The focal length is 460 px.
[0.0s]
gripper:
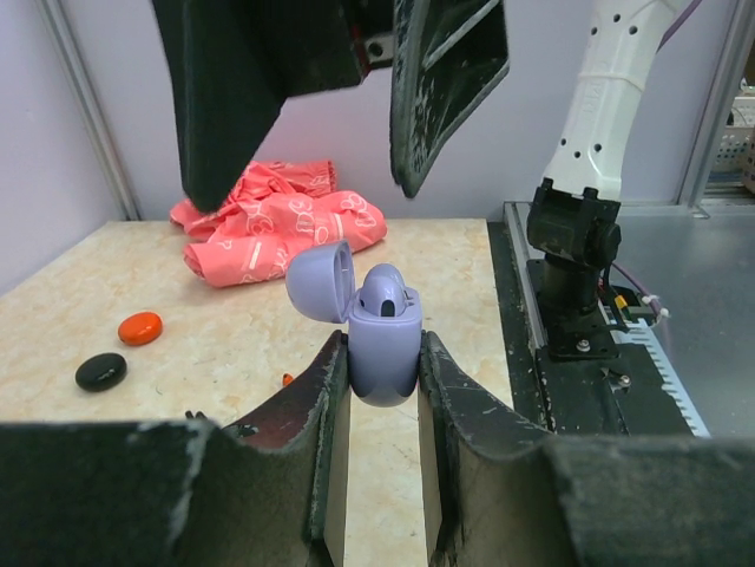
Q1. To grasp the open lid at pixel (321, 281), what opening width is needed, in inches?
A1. 0.7 inches

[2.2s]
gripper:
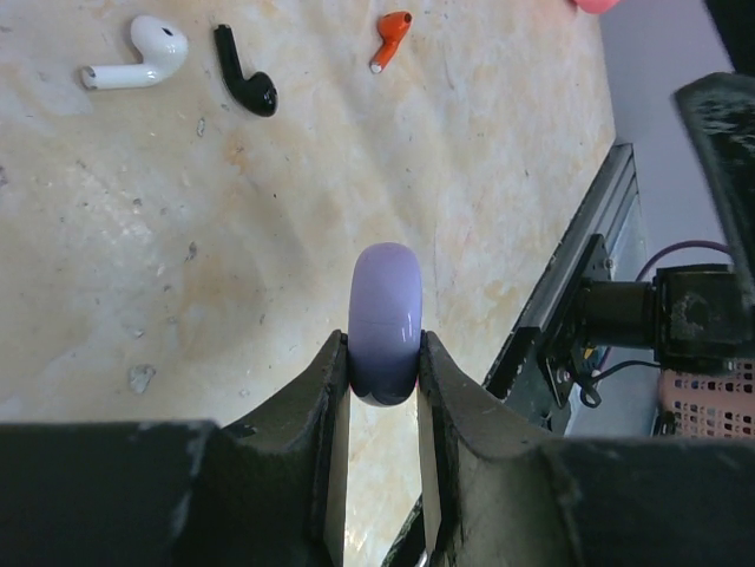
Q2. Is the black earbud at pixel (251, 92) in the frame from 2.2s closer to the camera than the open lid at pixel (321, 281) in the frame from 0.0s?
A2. No

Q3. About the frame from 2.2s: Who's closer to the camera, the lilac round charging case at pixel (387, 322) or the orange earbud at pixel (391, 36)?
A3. The lilac round charging case

